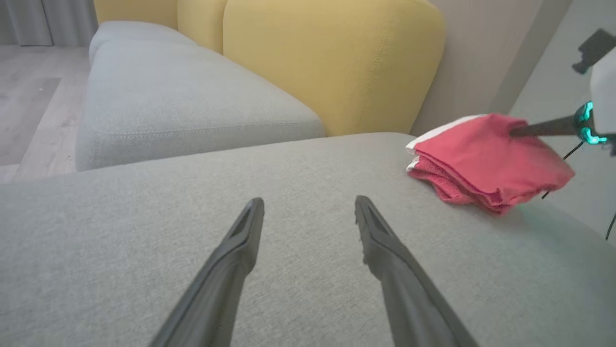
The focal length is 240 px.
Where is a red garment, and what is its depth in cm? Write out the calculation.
Position in the image: (486, 167)
Edge pixels: (468, 120), (507, 210)
Size in the image = sqrt((507 - 468)**2 + (210 - 120)**2) = 98 px
Physical size ~ 13.1 cm
Depth = focal length * physical size / size in the image = 240 * 13.1 / 98 = 32.1 cm
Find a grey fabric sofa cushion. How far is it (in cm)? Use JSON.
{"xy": [114, 230], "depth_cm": 18.2}
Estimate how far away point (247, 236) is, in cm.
8.3
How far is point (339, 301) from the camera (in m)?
0.166
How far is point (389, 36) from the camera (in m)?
0.564
